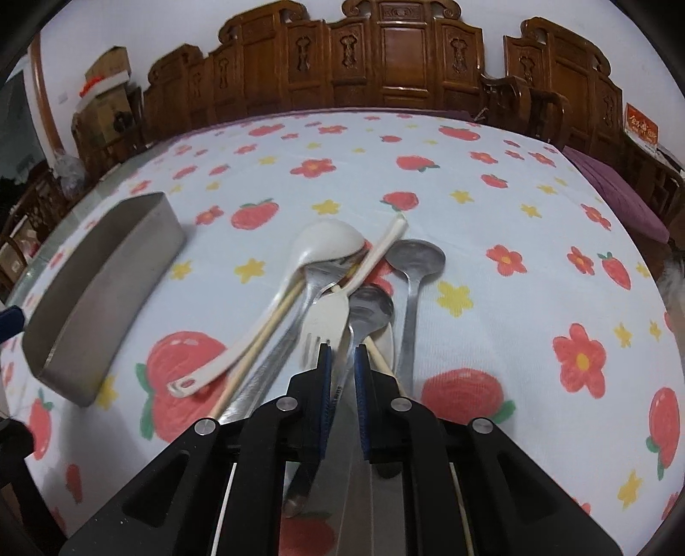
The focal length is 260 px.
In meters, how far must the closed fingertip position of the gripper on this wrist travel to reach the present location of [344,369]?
0.004

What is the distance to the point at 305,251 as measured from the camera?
171 mm

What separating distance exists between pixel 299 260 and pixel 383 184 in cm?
14.7

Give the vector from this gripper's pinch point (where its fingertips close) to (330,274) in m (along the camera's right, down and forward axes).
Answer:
(-0.008, -0.045, 0.033)

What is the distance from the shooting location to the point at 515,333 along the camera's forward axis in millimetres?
138

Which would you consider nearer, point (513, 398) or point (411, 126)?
point (513, 398)

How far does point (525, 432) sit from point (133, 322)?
28.7 centimetres

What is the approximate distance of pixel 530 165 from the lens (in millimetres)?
295

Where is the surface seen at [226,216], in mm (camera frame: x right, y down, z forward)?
(-120, -75, 250)

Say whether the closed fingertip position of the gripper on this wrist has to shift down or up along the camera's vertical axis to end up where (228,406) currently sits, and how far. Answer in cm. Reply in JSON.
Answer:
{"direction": "down", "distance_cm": 2.8}

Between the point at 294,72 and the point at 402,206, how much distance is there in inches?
47.81

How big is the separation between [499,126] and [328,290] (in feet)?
2.575

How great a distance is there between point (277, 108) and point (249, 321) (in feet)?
4.258

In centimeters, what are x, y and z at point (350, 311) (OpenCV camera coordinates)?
(0.5, 1.2, 14.0)

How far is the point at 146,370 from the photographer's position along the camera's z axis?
0.142 m

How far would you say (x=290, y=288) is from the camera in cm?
16.7

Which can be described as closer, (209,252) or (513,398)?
(513,398)

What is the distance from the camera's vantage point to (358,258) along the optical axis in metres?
0.176

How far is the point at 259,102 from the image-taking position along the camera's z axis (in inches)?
41.43

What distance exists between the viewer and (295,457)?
6.6 centimetres

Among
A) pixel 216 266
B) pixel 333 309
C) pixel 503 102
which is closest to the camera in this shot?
pixel 333 309

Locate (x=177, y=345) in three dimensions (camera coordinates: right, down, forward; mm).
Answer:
(-114, 40, 155)

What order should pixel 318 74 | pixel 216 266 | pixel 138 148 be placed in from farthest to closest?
pixel 138 148 > pixel 318 74 > pixel 216 266

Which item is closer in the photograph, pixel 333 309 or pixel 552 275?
pixel 333 309

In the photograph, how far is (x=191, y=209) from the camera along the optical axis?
0.901 feet

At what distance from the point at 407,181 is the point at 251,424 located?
0.869 feet

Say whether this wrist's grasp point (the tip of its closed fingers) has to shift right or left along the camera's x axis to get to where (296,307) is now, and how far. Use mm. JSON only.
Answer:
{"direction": "left", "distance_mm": 29}
